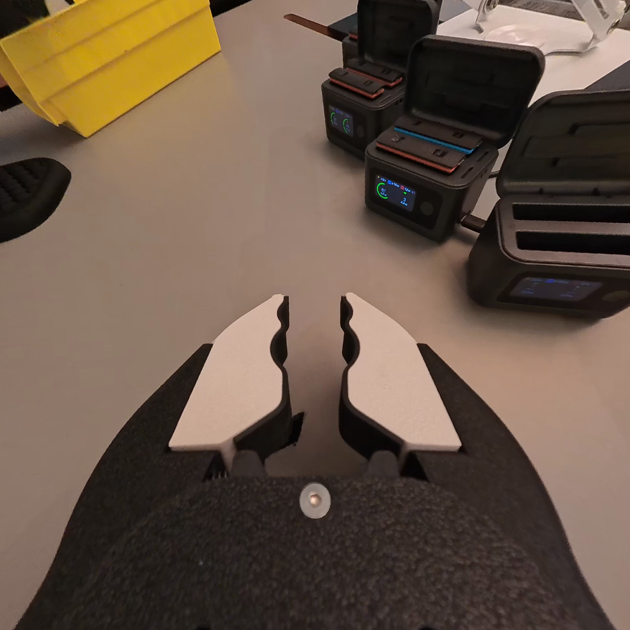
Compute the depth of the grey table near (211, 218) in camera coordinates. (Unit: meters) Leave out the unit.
0.251
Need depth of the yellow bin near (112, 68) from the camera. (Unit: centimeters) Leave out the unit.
35.2
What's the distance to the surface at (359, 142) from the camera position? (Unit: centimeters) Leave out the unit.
23.7
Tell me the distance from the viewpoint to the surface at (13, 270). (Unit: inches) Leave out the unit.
10.3
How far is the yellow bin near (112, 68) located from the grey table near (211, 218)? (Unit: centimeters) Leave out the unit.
30.9
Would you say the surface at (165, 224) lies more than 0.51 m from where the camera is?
nope
